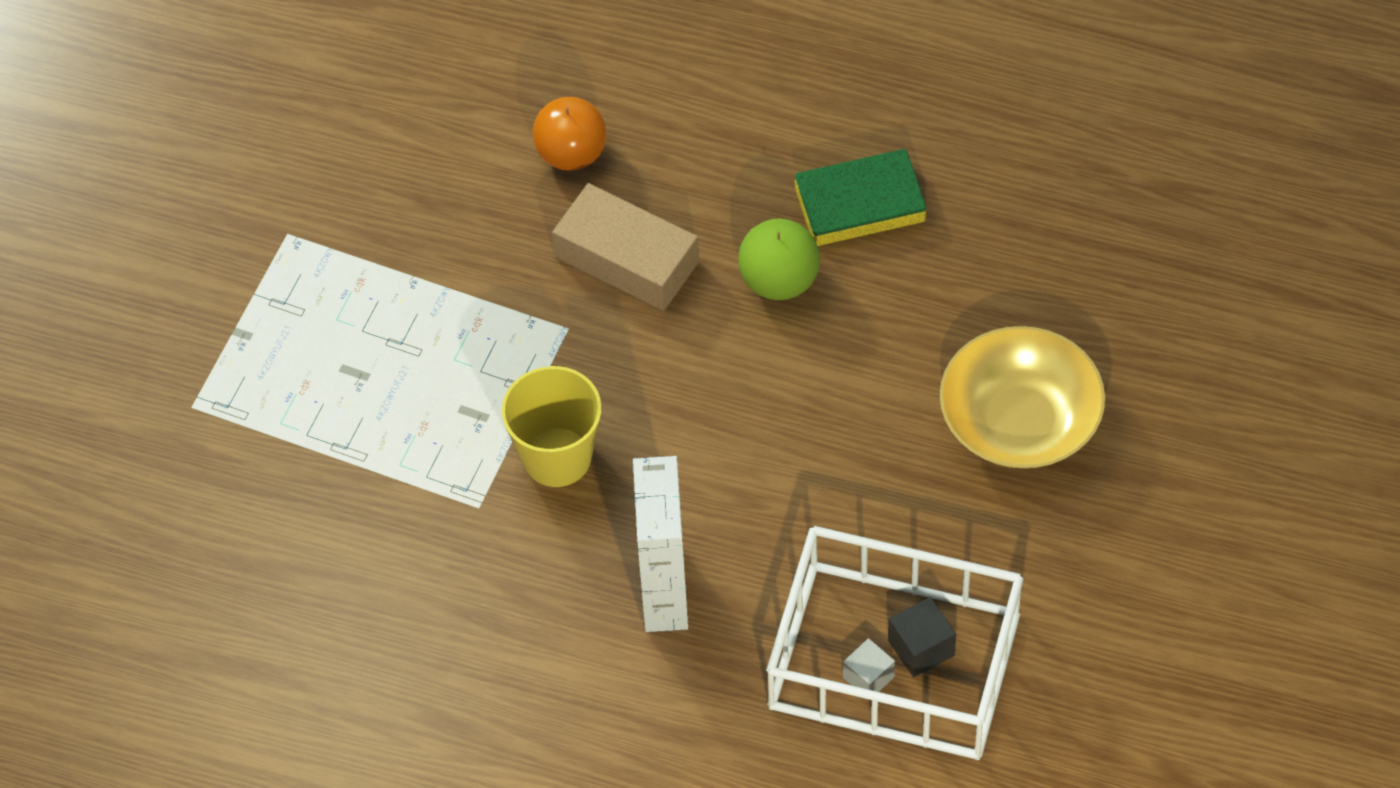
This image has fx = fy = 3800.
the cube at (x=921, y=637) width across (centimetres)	5
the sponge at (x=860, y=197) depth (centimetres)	365
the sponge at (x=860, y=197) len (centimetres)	12
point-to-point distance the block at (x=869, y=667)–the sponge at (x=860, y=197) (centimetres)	51
